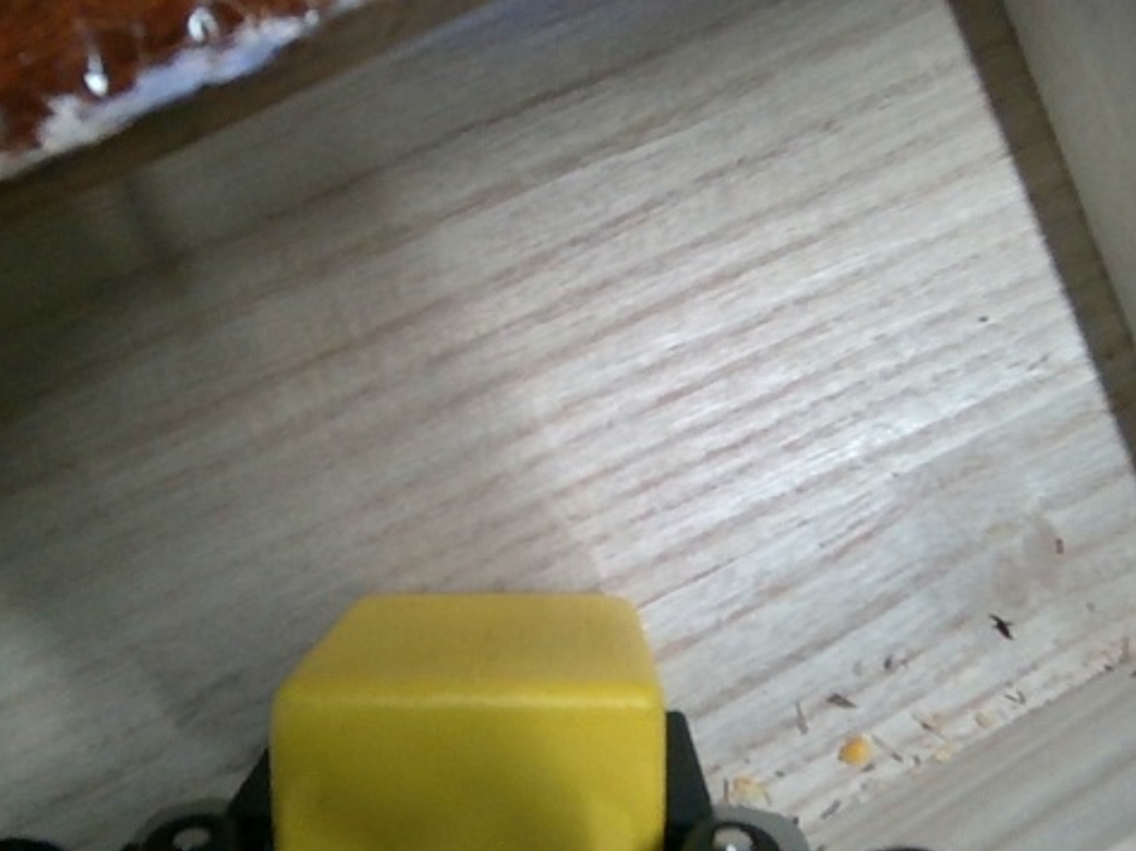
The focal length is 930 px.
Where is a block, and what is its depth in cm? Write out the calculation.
Position in the image: (470, 741)
Endpoints: (274, 794), (662, 794)
Size in the image = 662 - 274 = 388 px
Real size ≈ 4.8 cm
Distance = focal length * real size / size in the image = 930 * 4.8 / 388 = 11.5 cm
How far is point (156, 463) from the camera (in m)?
0.16
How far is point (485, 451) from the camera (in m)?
0.16
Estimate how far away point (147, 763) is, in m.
0.16
